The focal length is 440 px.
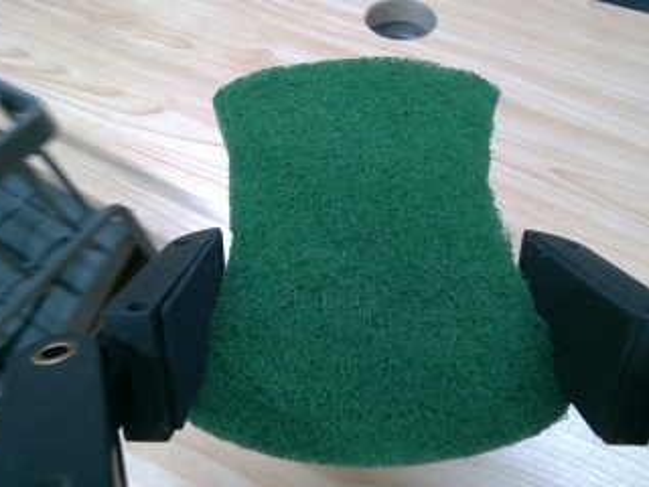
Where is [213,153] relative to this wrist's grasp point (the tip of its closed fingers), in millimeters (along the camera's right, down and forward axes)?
(-73, -57, 135)

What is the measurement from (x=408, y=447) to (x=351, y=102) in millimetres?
68

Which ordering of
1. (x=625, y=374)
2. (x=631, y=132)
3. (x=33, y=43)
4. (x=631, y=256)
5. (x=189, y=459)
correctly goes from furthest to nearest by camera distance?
1. (x=33, y=43)
2. (x=631, y=132)
3. (x=631, y=256)
4. (x=189, y=459)
5. (x=625, y=374)

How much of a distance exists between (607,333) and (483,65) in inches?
10.02

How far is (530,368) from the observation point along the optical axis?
82 millimetres

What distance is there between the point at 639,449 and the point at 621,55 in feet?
0.810

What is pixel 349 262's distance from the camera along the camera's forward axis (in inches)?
3.35

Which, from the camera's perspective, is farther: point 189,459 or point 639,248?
point 639,248

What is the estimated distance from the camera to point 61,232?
6.71 inches

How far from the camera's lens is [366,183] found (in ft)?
0.291

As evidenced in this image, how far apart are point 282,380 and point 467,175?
5.5 centimetres

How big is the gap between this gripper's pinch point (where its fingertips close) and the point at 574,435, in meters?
0.121

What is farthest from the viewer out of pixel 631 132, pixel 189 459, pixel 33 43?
pixel 33 43

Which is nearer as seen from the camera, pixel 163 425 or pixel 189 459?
pixel 163 425

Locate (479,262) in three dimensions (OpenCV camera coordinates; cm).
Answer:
(3.1, 0.4, 8.7)

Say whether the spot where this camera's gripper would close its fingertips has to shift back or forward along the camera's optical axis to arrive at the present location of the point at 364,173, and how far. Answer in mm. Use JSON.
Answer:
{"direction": "back", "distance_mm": 23}

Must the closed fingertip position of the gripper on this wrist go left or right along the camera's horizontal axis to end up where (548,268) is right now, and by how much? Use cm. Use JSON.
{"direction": "right", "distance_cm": 3.2}

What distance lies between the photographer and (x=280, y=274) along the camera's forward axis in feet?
0.282

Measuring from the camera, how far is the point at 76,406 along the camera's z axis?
0.053 m

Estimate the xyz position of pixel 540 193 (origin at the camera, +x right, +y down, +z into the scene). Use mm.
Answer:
(113, -26, 228)

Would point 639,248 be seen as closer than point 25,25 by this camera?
Yes

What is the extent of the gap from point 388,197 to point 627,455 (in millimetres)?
154

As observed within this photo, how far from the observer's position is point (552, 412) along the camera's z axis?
81mm

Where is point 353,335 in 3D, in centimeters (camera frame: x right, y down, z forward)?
(0.5, 1.7, 8.1)

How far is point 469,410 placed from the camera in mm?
78

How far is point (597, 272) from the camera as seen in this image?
0.076m

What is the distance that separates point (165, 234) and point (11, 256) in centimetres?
6.7
